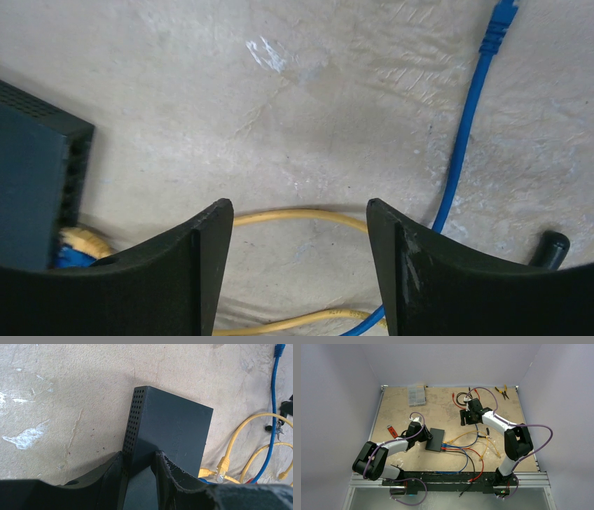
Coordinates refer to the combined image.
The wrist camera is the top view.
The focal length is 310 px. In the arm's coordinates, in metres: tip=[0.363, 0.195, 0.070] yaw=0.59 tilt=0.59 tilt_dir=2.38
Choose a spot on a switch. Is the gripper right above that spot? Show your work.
Switch: at (28, 189)
Where the gripper would land: (311, 191)
Offset right in the image ≈ -0.186 m
Offset up in the image ≈ 0.002 m
Image right, in the arm's axes = (cos(yaw), sin(yaw)) = (cos(0.59), sin(0.59)) = (0.831, 0.556)
Image up, in the arm's axes = (-sin(yaw), cos(yaw)) = (-0.556, 0.831)
Move = offset right × image right + offset up × image up = -0.186 × (0.831, 0.556) + 0.002 × (-0.556, 0.831) = (-0.156, -0.102) m
Goal = tip + move = (0.363, 0.195) + (-0.156, -0.102) = (0.207, 0.093) m
Length of the move = √((-0.156)² + (-0.102)²) = 0.186 m
Lined up (within 0.02 m)? 0.186 ≥ 0.02, so no
